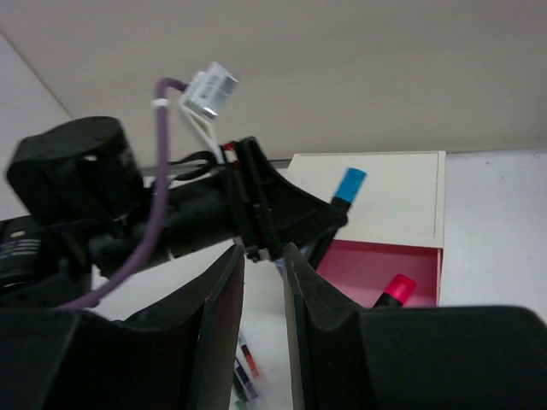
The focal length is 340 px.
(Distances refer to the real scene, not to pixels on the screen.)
<question>Quick check: how far is the spot at (502, 301) from the spot at (213, 255)? No need to be exact. Tell me briefly.</question>
<answer>About 487 millimeters apart.</answer>
<question>Depth reading at the spot at (213, 255)? No need to be exact. Tell me briefly.</question>
<answer>Maybe 674 millimeters.</answer>
<question>between the spot at (502, 301) and the spot at (179, 38) which is further from camera
Tell me briefly.</question>
<answer>The spot at (179, 38) is deeper.</answer>
<question>How far off is the spot at (190, 20) from whoever took this picture? No need to be exact. Tell me briefly.</question>
<answer>The camera is 646 millimeters from the spot at (190, 20).</answer>
